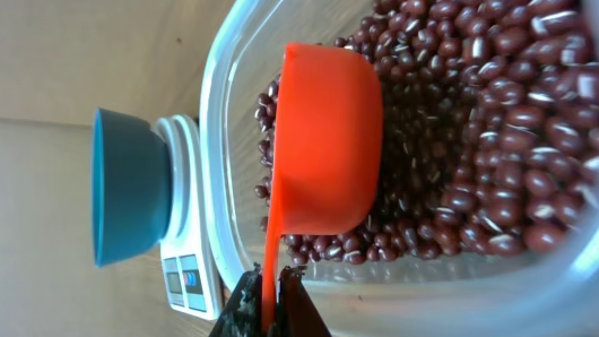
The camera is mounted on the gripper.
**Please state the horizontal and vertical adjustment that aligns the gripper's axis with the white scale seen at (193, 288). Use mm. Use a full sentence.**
In the tool frame, pointing the fingers straight at the white scale seen at (193, 288) calls for a shift of 87 mm left and 199 mm down.

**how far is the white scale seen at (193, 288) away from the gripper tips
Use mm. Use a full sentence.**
Distance from the claw tips to the white scale seen at (193, 288) is estimated at 299 mm.

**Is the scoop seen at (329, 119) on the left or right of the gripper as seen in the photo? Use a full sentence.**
To line up with the scoop seen at (329, 119), the gripper must shift right.

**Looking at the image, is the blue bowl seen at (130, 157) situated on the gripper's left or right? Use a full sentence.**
To bring the tool in line with the blue bowl seen at (130, 157), nudge it left.

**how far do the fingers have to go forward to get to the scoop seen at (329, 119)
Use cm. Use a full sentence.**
The forward distance from the fingertips along the gripper's pointing direction to the scoop seen at (329, 119) is 2.1 cm.

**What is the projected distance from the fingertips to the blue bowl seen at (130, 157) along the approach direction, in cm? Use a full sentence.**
Depth-wise, along the approach, the blue bowl seen at (130, 157) lies in front of the fingers by 23.0 cm.

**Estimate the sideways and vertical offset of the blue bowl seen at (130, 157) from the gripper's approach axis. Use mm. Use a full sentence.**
The alignment correction needed for the blue bowl seen at (130, 157) in gripper coordinates is 137 mm left and 67 mm down.

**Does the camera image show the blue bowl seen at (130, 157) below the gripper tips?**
No.

